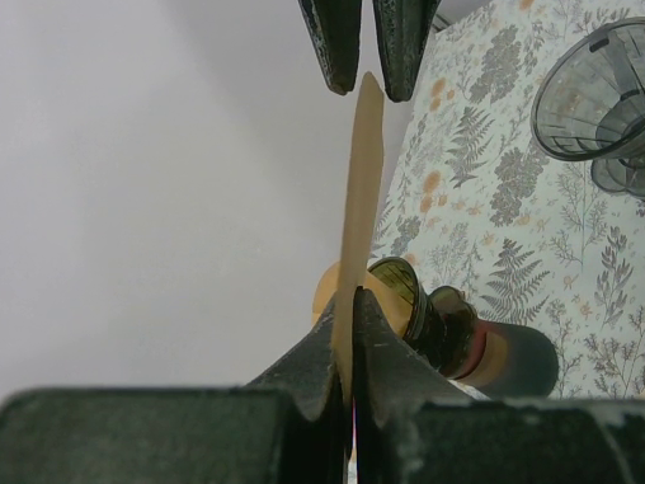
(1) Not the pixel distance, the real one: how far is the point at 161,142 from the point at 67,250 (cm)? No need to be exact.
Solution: approx. 19 centimetres
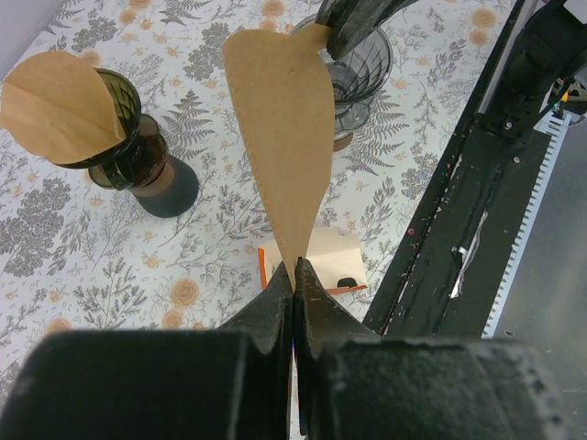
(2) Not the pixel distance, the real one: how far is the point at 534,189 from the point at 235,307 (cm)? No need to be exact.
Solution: approx. 46 centimetres
